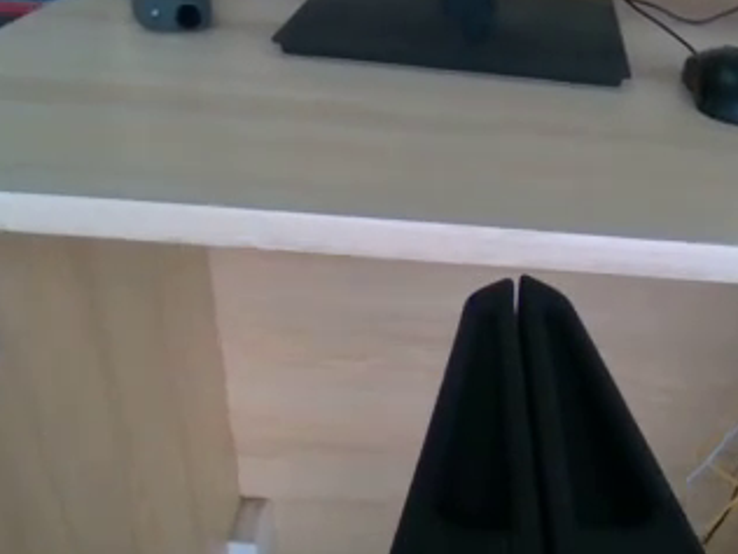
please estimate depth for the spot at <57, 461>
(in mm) 547 mm
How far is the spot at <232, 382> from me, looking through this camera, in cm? 93.9 cm
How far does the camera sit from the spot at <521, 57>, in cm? 47.2 cm
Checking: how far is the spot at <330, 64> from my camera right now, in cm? 47.0 cm
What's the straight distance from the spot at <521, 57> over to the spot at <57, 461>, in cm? 41.7 cm
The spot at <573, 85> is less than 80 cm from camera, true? yes
